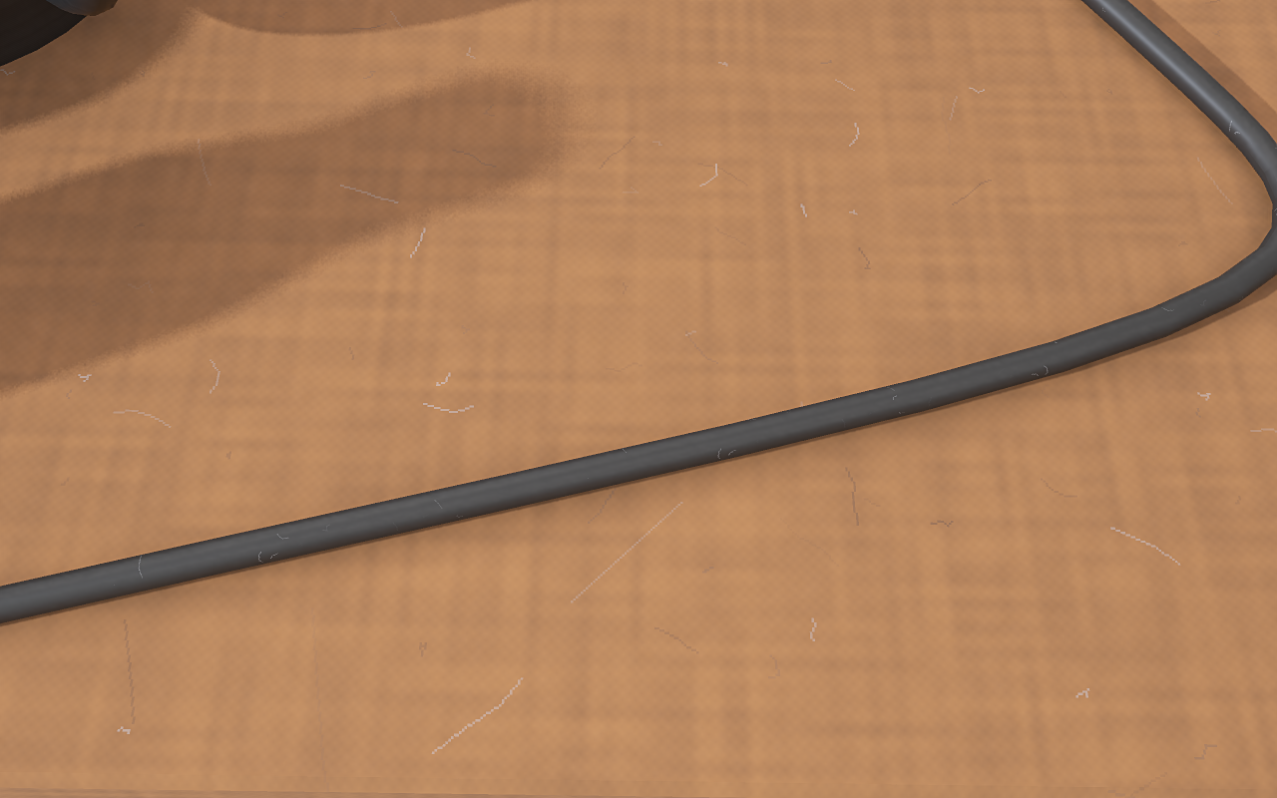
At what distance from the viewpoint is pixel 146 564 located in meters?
0.211

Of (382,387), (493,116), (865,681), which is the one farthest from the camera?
(493,116)

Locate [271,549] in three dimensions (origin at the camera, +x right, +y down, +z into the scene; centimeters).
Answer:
(-6.2, 2.6, 21.4)

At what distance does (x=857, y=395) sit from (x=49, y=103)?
0.182 m

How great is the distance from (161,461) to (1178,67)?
0.735ft

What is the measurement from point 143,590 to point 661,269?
112 mm

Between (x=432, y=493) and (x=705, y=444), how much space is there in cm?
4.9

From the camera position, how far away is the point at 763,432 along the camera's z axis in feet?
0.740

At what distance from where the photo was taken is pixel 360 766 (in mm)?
201

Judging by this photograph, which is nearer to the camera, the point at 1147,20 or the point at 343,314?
the point at 343,314

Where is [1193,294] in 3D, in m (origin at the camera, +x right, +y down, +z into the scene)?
(0.107, -0.020, 0.242)

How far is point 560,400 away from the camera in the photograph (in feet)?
0.771

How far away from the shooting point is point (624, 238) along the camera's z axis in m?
0.254

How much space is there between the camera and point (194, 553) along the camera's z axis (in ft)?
0.696

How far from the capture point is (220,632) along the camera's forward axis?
0.212m

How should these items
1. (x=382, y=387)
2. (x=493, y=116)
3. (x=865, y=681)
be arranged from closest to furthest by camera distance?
(x=865, y=681) < (x=382, y=387) < (x=493, y=116)

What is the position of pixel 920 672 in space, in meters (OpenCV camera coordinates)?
(0.047, 0.046, 0.210)

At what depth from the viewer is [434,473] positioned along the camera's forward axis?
0.227m

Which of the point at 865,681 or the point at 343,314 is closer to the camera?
the point at 865,681

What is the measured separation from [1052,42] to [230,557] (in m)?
0.206

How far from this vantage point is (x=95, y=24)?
0.280 meters

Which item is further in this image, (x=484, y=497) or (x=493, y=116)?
(x=493, y=116)

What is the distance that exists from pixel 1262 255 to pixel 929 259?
64 millimetres
